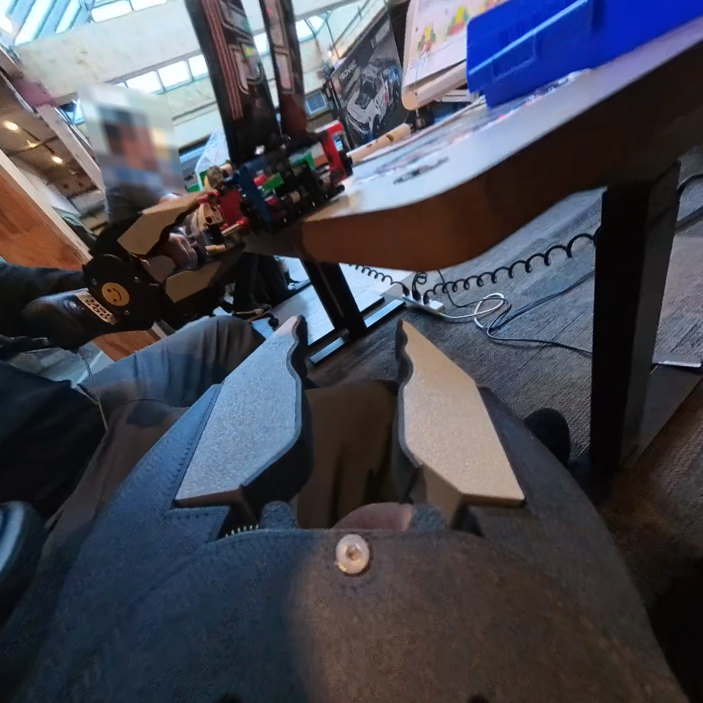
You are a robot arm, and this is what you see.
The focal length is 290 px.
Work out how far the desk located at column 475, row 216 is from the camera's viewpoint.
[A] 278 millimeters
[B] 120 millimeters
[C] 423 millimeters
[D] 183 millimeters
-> B
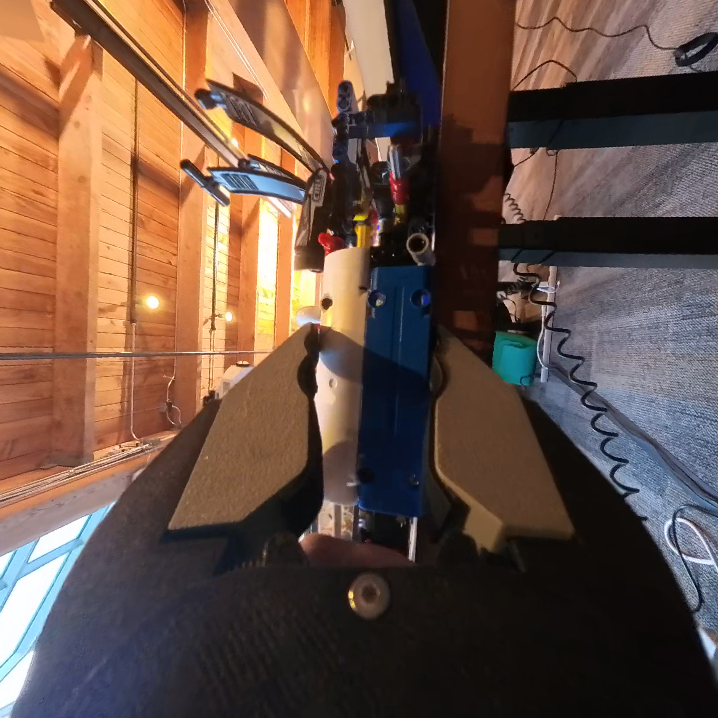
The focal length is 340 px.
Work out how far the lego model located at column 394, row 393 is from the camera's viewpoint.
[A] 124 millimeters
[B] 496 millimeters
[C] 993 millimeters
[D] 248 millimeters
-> A
